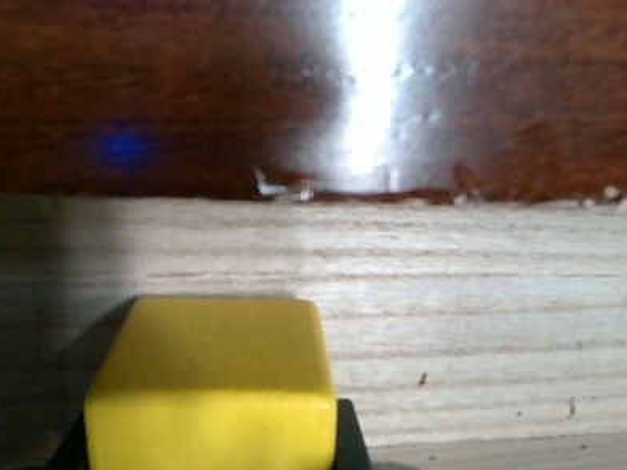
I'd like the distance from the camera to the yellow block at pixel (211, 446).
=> The camera sees the yellow block at pixel (211, 446) at a depth of 123 mm.
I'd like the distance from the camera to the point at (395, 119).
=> The camera sees the point at (395, 119) at a depth of 92 mm.
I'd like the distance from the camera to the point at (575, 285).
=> The camera sees the point at (575, 285) at a depth of 195 mm.
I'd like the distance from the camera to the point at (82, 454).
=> The camera sees the point at (82, 454) at a depth of 130 mm.
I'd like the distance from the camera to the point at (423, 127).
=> The camera sees the point at (423, 127) at a depth of 93 mm.
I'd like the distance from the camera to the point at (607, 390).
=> The camera sees the point at (607, 390) at a depth of 208 mm.
